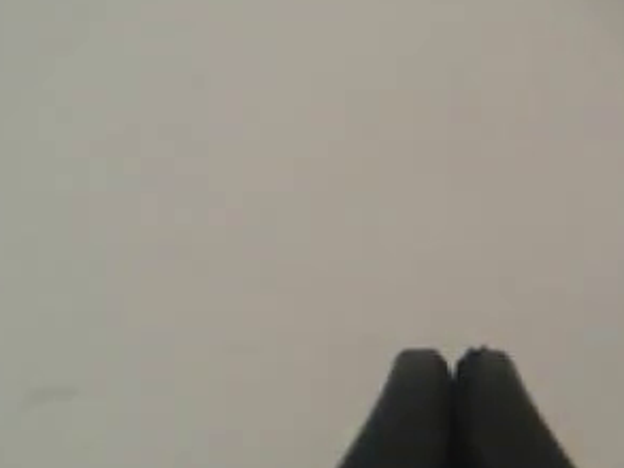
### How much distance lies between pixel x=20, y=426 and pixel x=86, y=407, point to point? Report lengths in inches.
1.0 in.

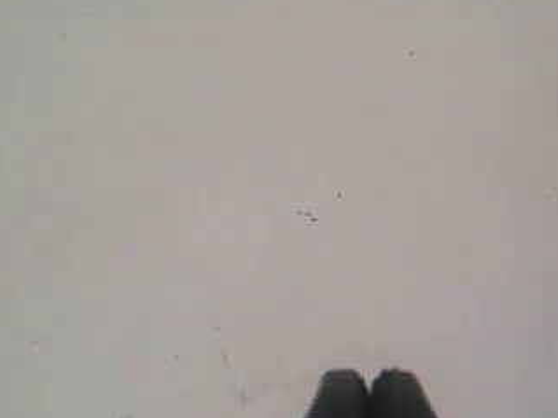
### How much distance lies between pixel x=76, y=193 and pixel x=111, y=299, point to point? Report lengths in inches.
2.1 in.

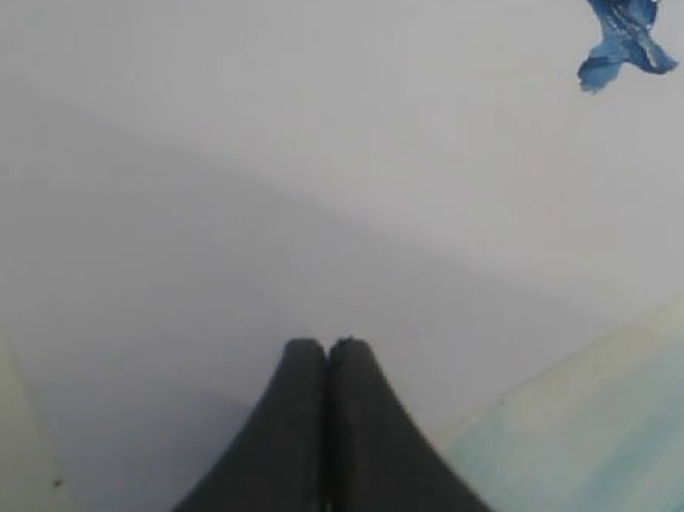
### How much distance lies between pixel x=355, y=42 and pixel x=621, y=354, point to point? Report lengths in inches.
3.3 in.

